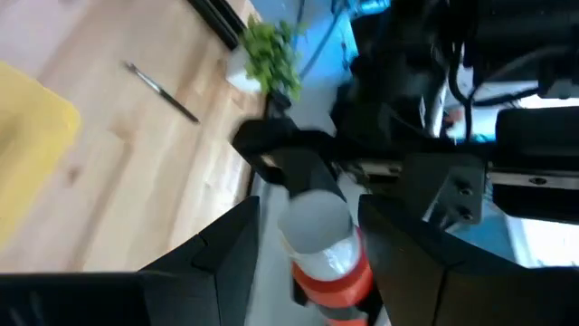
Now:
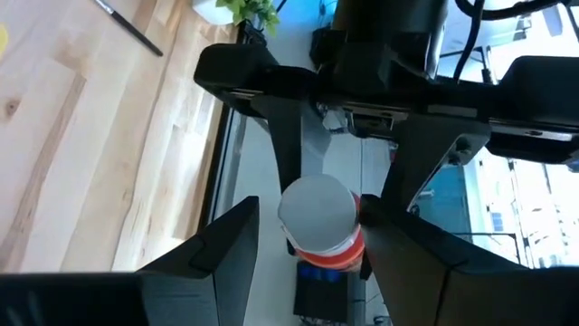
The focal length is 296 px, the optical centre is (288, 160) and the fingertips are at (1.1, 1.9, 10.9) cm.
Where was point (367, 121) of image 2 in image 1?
[381, 186]
